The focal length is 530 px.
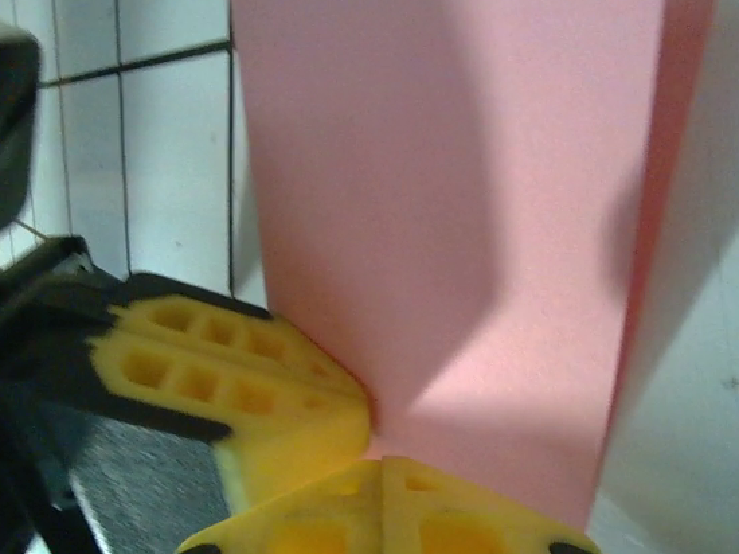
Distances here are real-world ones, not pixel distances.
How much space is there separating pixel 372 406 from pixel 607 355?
0.06 metres

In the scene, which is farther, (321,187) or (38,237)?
(38,237)

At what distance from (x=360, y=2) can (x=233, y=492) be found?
109mm

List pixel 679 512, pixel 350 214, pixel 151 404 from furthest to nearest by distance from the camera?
pixel 350 214
pixel 151 404
pixel 679 512

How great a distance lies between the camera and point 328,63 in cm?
13.1

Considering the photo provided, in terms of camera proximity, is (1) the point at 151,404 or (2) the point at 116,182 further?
(2) the point at 116,182

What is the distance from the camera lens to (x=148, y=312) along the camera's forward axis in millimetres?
128

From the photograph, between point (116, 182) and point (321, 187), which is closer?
point (321, 187)

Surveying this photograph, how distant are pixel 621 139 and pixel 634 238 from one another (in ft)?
0.05

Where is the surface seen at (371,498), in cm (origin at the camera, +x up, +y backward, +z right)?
(-3.1, -7.4, 0.0)

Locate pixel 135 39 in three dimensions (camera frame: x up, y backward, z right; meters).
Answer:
(0.097, -0.218, -0.096)

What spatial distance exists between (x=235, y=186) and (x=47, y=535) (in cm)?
10.7

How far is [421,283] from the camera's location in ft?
0.38

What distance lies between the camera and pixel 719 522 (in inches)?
3.06

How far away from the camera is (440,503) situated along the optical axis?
0.237ft

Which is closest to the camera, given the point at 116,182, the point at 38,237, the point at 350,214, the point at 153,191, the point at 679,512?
the point at 679,512

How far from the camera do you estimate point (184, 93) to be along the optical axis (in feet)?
0.62

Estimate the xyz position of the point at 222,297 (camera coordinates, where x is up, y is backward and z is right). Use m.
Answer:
(-0.006, -0.143, -0.040)

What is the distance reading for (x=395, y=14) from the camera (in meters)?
0.11

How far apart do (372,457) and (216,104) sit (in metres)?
0.12

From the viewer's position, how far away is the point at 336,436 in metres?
0.12

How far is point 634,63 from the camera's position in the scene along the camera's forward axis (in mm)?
80

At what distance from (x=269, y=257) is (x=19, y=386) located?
2.95 inches
